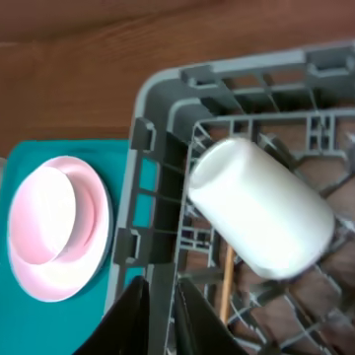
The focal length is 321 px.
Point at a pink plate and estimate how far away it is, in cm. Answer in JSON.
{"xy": [94, 238], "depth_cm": 38.0}
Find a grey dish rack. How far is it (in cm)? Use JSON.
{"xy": [153, 128], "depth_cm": 28.5}
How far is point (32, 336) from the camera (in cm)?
42.0
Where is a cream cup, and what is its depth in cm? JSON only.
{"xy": [261, 208], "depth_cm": 19.6}
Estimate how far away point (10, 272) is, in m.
0.47
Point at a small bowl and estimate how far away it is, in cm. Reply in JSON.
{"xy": [45, 212], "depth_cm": 43.9}
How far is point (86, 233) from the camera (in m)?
0.37
